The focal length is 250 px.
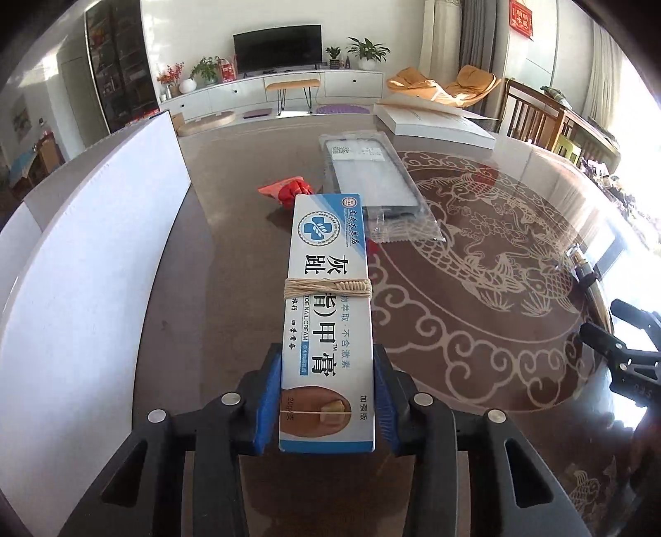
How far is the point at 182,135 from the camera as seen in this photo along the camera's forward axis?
1894 mm

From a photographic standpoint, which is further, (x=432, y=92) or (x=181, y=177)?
(x=432, y=92)

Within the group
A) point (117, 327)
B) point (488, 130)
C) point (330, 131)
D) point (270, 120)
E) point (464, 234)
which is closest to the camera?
point (117, 327)

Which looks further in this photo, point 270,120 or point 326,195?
point 270,120

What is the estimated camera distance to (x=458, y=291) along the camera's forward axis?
162mm

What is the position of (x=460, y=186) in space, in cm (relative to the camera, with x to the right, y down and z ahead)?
(15.9, -11.7, 24.9)

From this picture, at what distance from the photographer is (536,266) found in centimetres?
17.6

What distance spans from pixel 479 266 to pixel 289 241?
6.00 inches

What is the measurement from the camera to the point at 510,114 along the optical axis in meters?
1.418

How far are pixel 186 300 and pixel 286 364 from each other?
10.3 cm

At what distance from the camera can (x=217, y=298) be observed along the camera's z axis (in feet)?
0.535

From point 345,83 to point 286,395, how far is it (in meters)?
2.807

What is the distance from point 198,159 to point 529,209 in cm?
45.9

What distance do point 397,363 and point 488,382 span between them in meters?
0.061

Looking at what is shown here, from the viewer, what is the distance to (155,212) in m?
0.174

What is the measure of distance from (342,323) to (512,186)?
33.5cm

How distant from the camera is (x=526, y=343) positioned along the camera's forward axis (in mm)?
134

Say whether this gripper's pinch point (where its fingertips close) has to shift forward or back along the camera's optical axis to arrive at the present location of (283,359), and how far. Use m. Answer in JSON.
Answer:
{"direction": "back", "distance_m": 0.025}

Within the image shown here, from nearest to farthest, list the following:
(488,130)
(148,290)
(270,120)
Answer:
(148,290) < (270,120) < (488,130)

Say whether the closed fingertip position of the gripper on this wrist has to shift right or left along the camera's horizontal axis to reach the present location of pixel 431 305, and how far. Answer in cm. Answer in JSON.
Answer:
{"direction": "right", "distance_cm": 7.1}

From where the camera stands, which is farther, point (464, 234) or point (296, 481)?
point (464, 234)

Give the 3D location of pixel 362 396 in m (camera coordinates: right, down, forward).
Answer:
(0.016, 0.045, 0.096)

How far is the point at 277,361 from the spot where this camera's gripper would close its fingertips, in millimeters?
35

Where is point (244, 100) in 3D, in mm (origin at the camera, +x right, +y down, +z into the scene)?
(-814, -1906, 2017)

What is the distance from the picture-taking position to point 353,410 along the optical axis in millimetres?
94

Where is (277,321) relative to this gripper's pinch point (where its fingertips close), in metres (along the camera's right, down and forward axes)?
(-0.028, -0.013, 0.022)

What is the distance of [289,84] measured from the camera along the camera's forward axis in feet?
5.911
